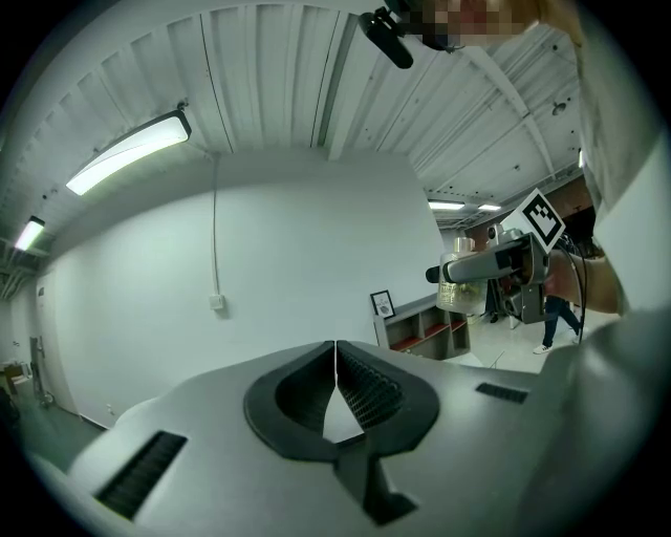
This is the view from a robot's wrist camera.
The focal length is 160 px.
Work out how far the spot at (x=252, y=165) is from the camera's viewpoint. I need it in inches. 44.2 inches.
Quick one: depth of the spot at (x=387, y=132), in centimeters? 128.7 centimeters.
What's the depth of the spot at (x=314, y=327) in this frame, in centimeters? 102.4 centimeters.
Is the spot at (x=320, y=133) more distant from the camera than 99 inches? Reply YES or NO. NO.
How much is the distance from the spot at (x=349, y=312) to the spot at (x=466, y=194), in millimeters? 4007 millimeters.
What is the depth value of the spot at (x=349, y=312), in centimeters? 110.4 centimeters.
